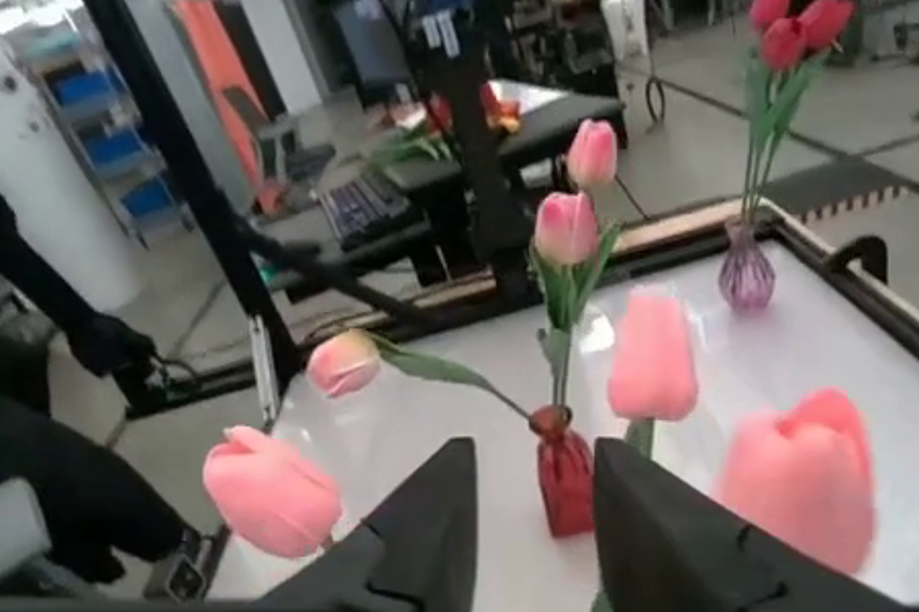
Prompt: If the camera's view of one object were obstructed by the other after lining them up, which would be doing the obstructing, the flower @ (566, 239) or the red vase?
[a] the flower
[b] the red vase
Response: a

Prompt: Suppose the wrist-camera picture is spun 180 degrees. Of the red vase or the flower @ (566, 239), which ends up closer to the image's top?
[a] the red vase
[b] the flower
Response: a

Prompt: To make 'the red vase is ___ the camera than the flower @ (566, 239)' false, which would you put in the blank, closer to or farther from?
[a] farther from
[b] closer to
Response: b

